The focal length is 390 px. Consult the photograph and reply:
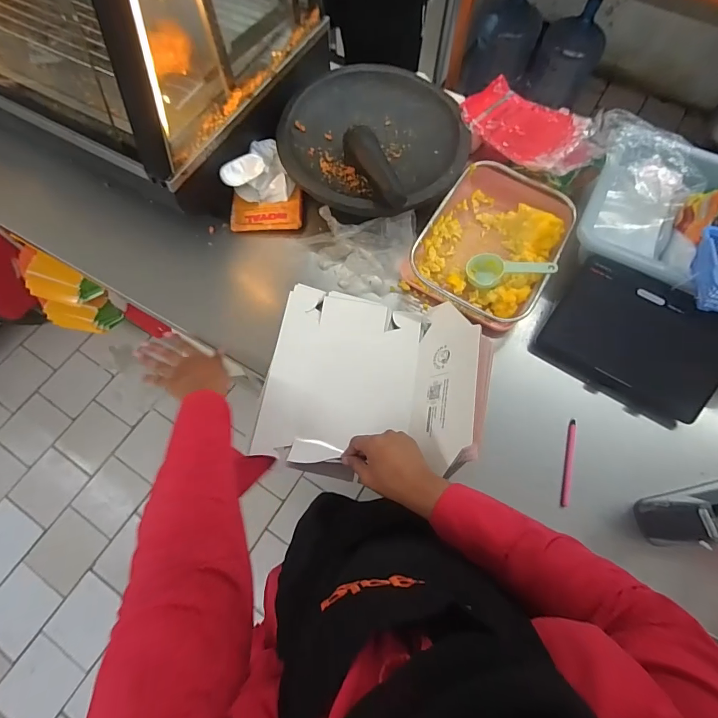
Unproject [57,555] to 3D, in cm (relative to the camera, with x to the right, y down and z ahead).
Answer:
(-92.4, 60.2, 121.1)

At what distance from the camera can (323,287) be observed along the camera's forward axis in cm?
70.3

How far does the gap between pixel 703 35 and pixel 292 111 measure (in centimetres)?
181.6

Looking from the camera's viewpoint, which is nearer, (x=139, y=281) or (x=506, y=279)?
(x=506, y=279)

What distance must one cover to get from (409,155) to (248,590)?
28.31 inches

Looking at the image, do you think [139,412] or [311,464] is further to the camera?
[139,412]

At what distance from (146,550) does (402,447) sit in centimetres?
29.0

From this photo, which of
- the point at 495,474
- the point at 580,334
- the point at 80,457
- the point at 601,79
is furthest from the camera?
the point at 601,79

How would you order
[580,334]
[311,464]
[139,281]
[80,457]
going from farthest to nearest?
[80,457] → [139,281] → [580,334] → [311,464]

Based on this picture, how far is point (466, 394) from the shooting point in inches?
20.18

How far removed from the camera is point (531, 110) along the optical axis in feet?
2.399

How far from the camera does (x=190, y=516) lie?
0.392 metres

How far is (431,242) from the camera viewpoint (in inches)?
26.48

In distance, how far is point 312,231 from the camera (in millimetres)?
724

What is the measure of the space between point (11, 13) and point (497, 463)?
3.824 feet

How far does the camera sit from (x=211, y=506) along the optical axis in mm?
409

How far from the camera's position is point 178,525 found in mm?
381

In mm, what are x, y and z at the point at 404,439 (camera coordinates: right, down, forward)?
(57, 102, 498)

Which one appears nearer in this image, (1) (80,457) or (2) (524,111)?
(2) (524,111)

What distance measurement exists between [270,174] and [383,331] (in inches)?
14.19

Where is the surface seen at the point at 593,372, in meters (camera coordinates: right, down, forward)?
(0.372, 0.022, 0.626)

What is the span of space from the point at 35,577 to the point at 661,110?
2981 mm

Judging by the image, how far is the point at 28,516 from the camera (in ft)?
4.072
